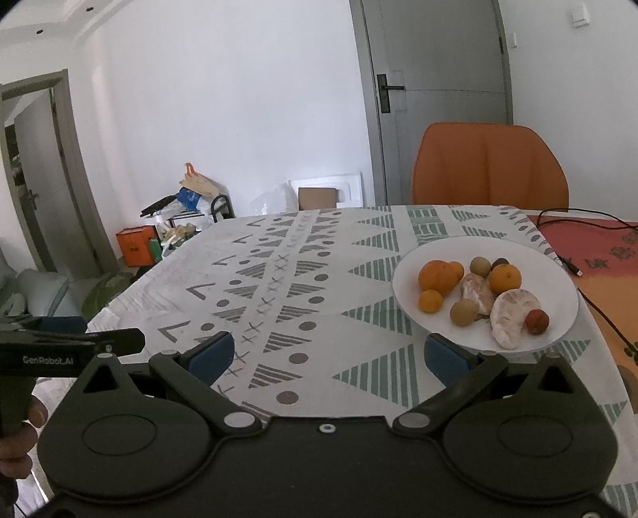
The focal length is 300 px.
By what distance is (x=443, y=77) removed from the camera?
1342 mm

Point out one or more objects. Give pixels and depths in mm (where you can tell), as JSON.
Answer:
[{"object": "red mat", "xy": [598, 247]}, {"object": "grey door", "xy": [443, 99], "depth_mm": 1407}, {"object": "small red fruit", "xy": [536, 322], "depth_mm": 225}, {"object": "white plate", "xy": [558, 330], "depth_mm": 197}, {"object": "black cable", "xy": [589, 222]}, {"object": "orange chair", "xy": [490, 167], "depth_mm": 728}]

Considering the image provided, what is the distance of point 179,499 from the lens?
32mm

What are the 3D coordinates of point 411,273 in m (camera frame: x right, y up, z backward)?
(0.093, -0.011, -0.322)

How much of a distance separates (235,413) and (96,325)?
1.493 ft

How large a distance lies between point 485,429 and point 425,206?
56.8 cm

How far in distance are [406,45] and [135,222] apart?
98.65 inches

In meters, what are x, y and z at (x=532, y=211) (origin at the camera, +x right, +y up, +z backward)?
(0.433, 0.110, -0.514)

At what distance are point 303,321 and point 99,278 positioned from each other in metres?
2.890

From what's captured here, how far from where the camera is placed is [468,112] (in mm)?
1406

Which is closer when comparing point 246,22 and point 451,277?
point 451,277

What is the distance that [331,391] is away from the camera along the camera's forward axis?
0.769 ft

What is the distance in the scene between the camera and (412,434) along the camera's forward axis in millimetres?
51

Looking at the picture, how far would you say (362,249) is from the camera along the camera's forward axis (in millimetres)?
440

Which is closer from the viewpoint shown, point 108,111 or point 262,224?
point 262,224

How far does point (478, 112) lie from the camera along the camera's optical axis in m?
1.392

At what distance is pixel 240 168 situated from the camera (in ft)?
6.115

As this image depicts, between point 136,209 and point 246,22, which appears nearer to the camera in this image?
point 246,22
